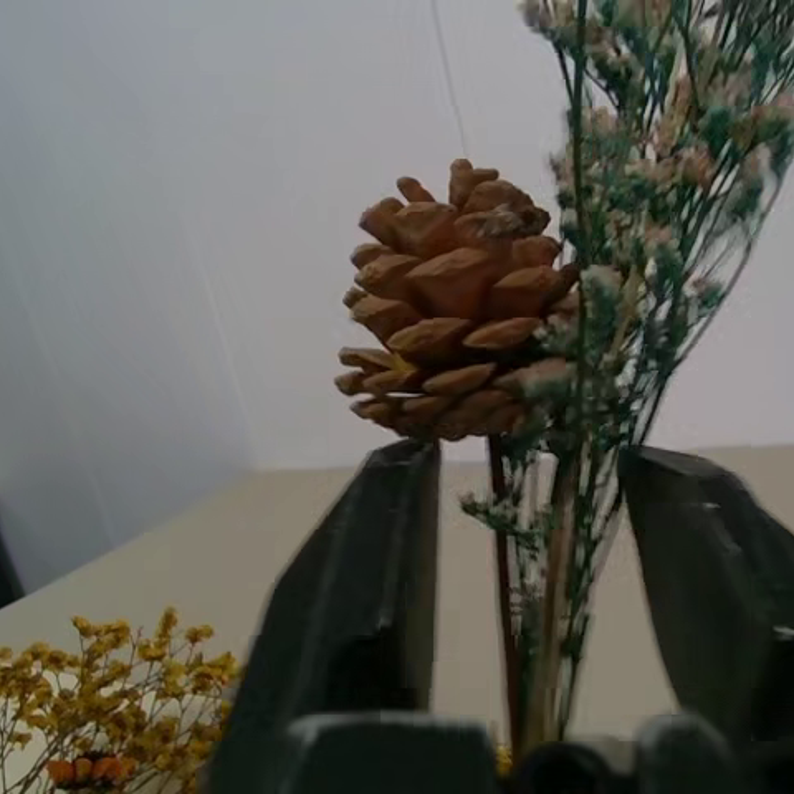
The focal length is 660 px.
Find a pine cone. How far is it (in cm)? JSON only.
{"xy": [459, 282], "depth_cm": 9.4}
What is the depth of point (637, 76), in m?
0.090
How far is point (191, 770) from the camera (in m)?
0.256
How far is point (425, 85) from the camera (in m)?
0.639
